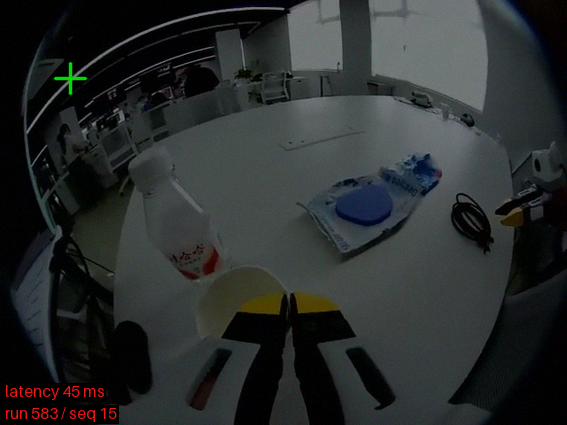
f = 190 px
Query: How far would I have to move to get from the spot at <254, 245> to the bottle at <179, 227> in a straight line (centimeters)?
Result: In the real scene, the spot at <254, 245> and the bottle at <179, 227> are separated by 14.3cm, point to point.
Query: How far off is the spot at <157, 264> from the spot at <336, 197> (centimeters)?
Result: As the crow flies, the spot at <336, 197> to the spot at <157, 264> is 30.8cm.
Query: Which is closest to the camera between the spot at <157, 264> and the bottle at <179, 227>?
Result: Between the spot at <157, 264> and the bottle at <179, 227>, the lens is nearest to the bottle at <179, 227>.
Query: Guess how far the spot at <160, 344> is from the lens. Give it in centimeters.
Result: The camera sees the spot at <160, 344> at a depth of 14.1cm.
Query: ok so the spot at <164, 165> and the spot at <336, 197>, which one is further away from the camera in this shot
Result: When the spot at <164, 165> and the spot at <336, 197> are compared by camera distance, the farther is the spot at <336, 197>.
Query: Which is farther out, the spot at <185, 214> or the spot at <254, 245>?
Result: Seen from the camera, of the spot at <185, 214> and the spot at <254, 245> the further one is the spot at <254, 245>.
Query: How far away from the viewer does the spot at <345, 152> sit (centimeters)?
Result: The estimated depth of the spot at <345, 152> from the camera is 43.0cm.
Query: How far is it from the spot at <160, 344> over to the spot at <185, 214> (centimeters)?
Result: The actual distance between the spot at <160, 344> and the spot at <185, 214> is close to 18.2cm.
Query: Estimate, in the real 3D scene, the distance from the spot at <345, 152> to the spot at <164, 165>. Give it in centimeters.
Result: The real-world distance between the spot at <345, 152> and the spot at <164, 165> is approximately 41.2cm.
